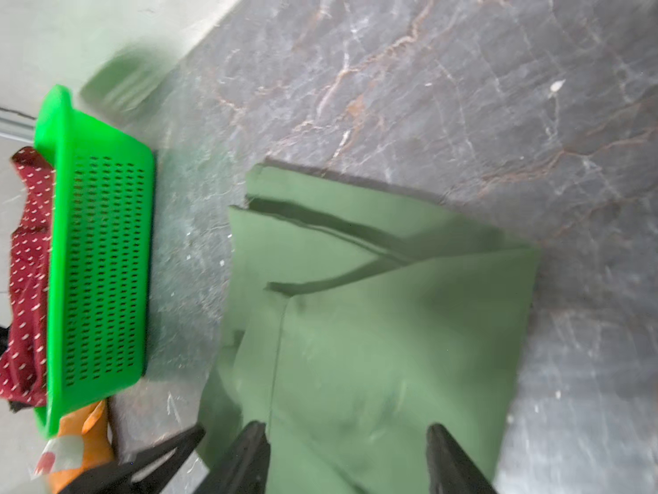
What three-part shift, in the hand's frame, reaches the bright green basket at pixel [102, 163]? A rough figure will do. Write numbers in words.
left by two hundred seventy-six millimetres; up by thirty-six millimetres; forward by two hundred seventy-nine millimetres
Estimate how much forward motion is left before the fingertips draw level with the red cloth at pixel [20, 378]. A rough figure will do. Write numbers in words.
one hundred fifty-three millimetres
The gripper needs to line up with the red cloth at pixel [20, 378]; what side-to-side move does that take? A rough figure will do. Write numbers in words.
left by three hundred twenty-eight millimetres
